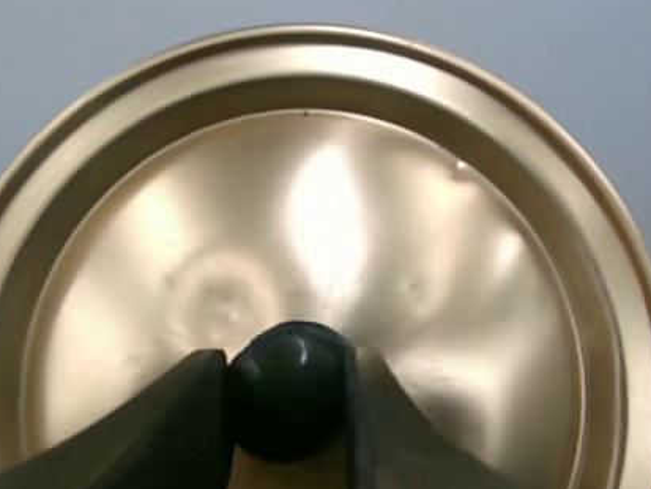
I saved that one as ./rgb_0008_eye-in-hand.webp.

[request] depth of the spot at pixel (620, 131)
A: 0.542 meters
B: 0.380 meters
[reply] B
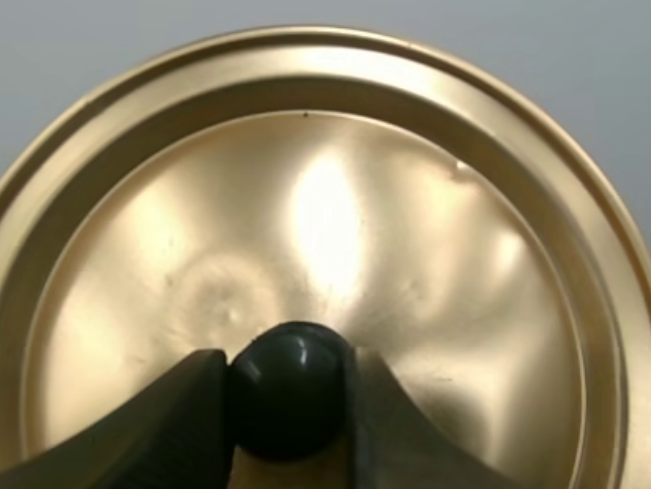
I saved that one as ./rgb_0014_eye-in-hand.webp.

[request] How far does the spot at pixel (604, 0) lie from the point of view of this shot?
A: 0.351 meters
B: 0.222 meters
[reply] A
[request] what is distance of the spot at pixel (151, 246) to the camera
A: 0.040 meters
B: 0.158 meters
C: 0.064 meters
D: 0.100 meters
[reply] B
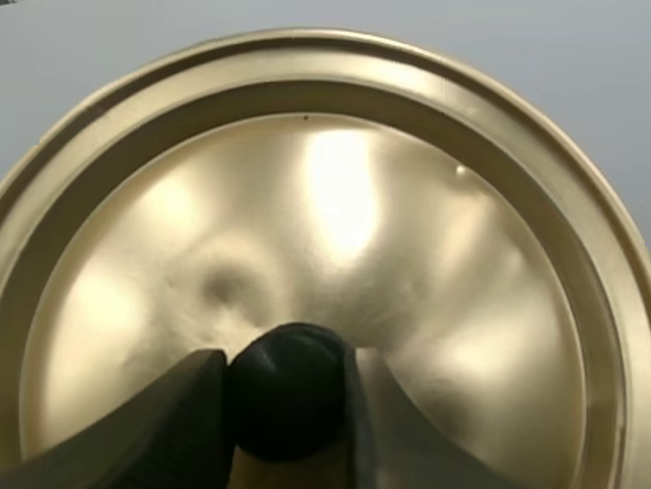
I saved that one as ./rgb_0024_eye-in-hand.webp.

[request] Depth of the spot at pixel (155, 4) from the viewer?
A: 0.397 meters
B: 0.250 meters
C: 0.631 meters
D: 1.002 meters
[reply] A
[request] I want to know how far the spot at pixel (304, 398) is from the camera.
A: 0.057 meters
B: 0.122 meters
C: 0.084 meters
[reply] B
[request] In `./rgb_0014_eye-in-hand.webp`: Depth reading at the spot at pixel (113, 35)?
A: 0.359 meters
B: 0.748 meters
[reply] A
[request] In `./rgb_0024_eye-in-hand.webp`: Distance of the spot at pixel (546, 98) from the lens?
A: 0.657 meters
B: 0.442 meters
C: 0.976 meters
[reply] B
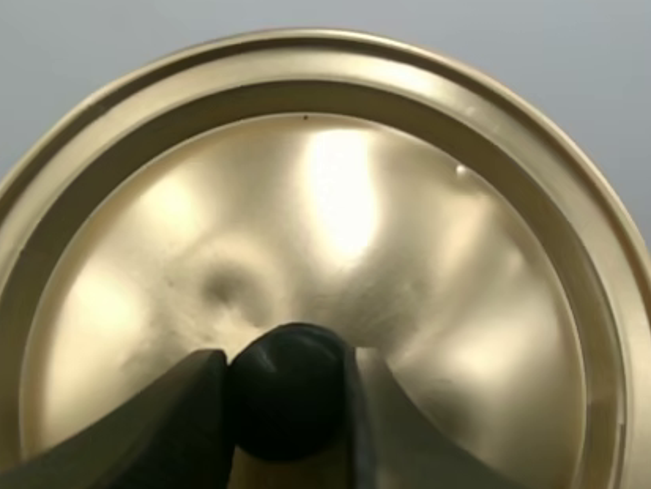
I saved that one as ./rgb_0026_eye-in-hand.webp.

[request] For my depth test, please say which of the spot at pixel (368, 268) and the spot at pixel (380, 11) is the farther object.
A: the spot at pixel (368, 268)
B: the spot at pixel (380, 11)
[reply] B
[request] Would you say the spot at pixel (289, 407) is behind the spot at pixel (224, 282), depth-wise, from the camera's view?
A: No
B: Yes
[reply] A
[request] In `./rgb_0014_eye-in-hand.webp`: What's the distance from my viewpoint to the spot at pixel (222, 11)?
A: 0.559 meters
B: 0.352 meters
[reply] B
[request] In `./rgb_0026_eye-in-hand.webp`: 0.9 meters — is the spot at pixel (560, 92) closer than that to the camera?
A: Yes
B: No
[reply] A
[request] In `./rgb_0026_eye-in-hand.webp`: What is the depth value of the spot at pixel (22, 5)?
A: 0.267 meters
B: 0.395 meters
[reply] B
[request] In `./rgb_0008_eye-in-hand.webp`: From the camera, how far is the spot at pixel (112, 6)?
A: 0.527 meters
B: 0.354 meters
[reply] B
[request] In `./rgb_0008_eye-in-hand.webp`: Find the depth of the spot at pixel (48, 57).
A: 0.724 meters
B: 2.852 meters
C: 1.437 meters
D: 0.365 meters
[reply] D
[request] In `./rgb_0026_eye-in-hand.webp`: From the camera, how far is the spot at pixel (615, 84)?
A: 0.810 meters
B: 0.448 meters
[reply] B
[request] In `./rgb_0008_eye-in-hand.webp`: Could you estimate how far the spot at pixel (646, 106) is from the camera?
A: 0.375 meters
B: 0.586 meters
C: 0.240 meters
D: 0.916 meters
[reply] A
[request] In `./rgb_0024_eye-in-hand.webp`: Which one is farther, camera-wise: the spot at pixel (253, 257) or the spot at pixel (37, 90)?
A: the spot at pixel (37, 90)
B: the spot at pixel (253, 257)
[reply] A
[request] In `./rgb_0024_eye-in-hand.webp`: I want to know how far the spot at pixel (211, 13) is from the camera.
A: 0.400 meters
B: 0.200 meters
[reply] A
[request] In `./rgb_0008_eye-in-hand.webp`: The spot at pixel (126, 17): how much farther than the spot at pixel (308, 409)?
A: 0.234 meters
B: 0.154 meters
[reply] A
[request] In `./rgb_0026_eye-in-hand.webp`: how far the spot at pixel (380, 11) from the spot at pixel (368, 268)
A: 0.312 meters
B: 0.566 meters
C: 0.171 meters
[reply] A
